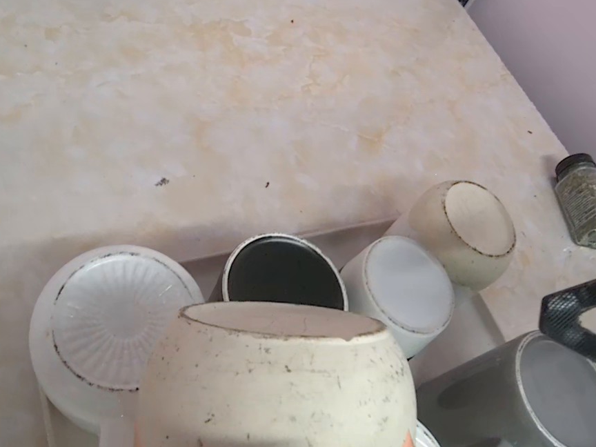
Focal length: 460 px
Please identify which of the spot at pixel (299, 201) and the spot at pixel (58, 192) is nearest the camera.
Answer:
The spot at pixel (58, 192)
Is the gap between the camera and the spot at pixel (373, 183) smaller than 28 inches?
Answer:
Yes
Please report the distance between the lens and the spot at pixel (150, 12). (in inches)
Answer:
20.0 inches
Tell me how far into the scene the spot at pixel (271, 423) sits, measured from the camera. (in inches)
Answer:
4.2 inches
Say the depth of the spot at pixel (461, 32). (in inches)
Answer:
29.2 inches
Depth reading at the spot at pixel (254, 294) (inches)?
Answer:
10.5 inches
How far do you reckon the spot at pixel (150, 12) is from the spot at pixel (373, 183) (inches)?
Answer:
11.6 inches
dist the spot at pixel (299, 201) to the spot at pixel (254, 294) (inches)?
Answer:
7.5 inches
